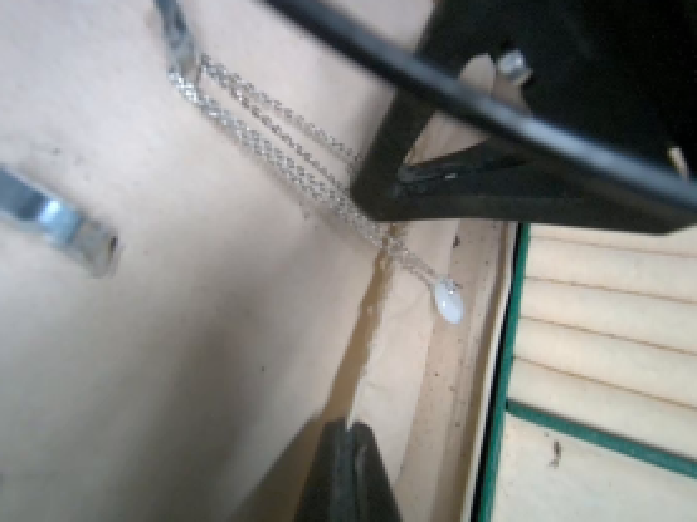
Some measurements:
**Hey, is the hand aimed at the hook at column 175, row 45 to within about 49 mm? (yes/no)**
no

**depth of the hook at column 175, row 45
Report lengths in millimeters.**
The distance from the camera to the hook at column 175, row 45 comes out to 74 mm.

